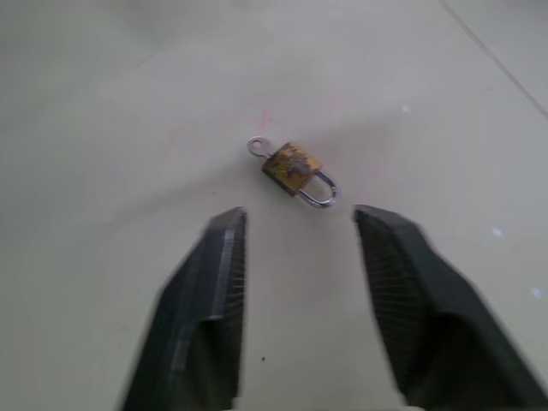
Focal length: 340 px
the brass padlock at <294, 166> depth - 6.6 inches
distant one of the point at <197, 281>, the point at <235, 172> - the point at <235, 172>
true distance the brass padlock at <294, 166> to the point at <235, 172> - 1.2 inches
